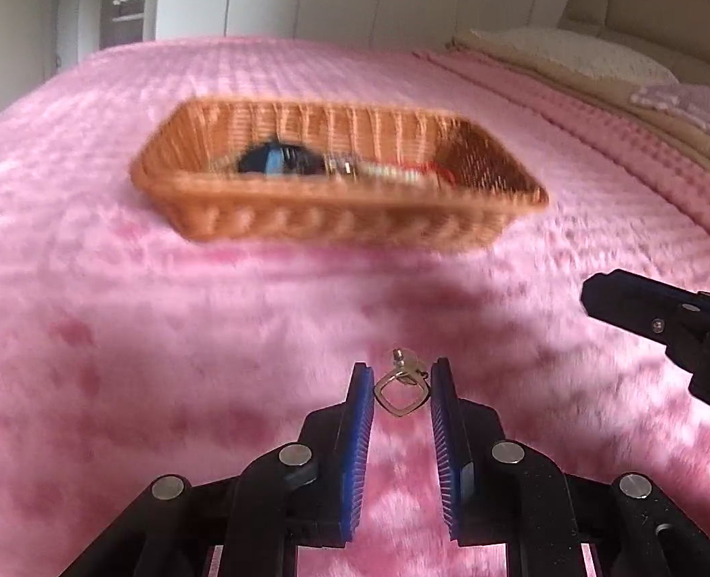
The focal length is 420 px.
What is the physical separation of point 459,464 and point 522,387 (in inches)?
5.98

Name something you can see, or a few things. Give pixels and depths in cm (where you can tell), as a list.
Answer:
- pink bedspread (65, 366): 17.7 cm
- wicker basket (336, 224): 27.4 cm
- pale metal square earring (400, 395)

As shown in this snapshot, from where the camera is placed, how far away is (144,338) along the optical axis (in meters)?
0.202

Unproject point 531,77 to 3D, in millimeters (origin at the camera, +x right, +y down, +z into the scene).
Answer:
(532, -653, 1083)

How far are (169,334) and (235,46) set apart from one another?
3.647ft

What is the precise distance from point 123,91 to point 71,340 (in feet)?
1.879

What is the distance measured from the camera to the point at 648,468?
166 mm

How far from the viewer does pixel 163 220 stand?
0.291 m

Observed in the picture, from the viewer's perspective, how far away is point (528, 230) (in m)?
0.356

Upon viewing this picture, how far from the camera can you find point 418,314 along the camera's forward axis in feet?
0.817

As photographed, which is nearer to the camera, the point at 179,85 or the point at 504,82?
the point at 179,85

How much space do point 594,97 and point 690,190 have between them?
0.440 meters

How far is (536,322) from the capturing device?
0.255 meters

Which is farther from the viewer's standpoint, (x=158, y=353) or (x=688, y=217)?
(x=688, y=217)

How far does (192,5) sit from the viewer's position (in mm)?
1557

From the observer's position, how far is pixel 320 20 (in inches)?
70.55

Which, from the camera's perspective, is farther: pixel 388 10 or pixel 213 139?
pixel 388 10

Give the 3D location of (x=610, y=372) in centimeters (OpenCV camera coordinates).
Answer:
(15.8, 5.5, 22.2)
